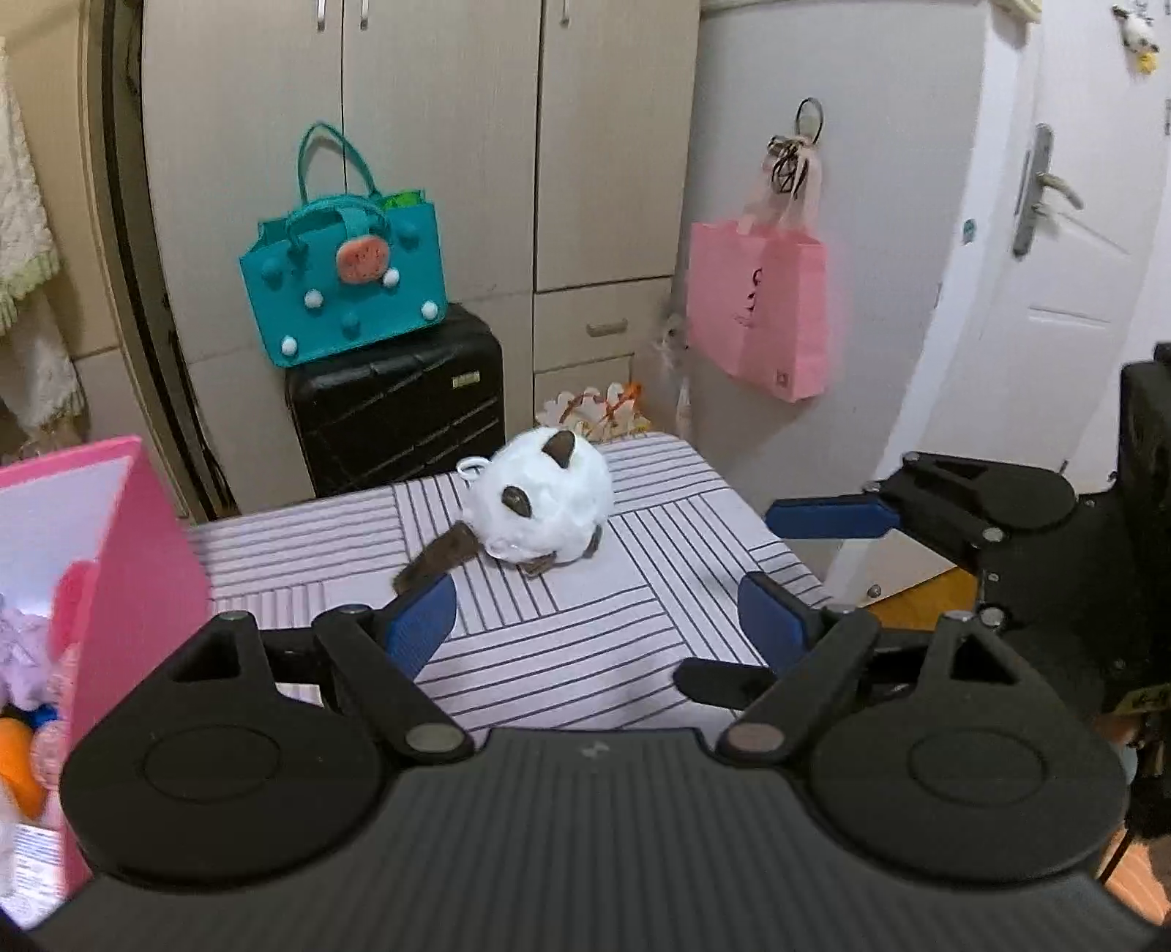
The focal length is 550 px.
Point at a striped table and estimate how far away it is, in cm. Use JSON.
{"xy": [585, 644], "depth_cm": 27.0}
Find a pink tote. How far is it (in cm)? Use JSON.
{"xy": [762, 307], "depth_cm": 86.2}
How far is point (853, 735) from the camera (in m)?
0.06
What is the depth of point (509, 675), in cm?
25.1
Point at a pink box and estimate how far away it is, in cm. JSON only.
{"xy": [139, 556], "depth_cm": 17.9}
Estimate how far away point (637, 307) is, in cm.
120.3
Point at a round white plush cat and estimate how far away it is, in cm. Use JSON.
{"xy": [544, 504], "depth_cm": 27.8}
